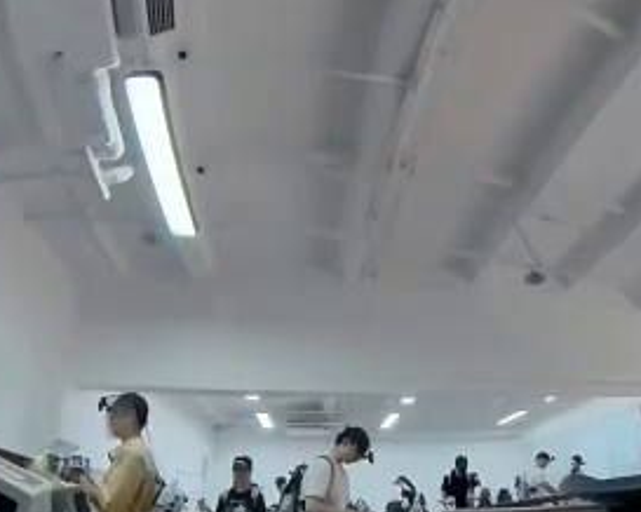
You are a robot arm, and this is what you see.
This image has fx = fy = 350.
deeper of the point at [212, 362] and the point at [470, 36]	the point at [212, 362]
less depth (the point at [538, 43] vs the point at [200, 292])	the point at [538, 43]
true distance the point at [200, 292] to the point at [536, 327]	3.98 m
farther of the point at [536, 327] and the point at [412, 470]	the point at [412, 470]
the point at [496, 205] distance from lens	3.32 m
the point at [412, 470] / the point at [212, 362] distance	3.55 m
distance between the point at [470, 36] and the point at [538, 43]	0.49 m
